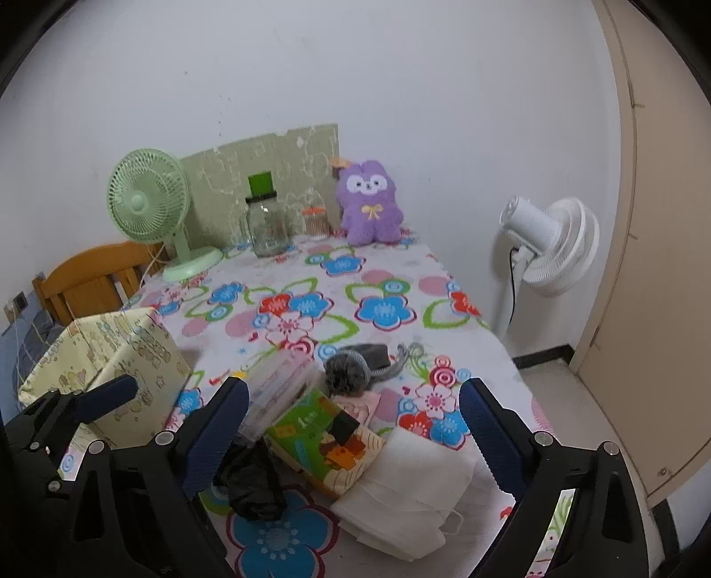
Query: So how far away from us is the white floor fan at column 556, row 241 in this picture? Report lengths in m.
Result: 0.530 meters
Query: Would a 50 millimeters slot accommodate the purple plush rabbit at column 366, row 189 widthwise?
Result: nope
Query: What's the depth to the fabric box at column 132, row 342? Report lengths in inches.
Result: 7.6 inches
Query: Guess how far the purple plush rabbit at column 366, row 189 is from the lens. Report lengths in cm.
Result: 56.3 centimeters
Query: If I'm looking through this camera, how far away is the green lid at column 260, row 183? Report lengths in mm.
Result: 512 millimeters
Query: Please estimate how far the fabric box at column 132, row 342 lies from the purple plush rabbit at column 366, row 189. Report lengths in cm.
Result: 52.5 centimeters
